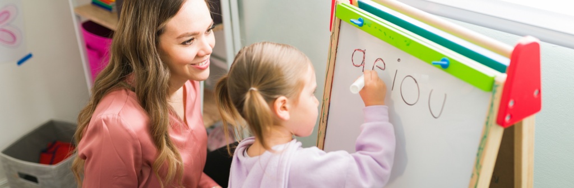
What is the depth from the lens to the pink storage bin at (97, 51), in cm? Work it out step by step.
Edges: (82, 22), (94, 79)
Physical size parallel to the image plane ≈ 22.7 cm
Apparent size = √((94 − 82)² + (79 − 22)²) = 58 px
Focal length ≈ 490 px
Distance from the camera = focal length × physical size / apparent size = 490 × 22.7 / 58 = 191.8 cm
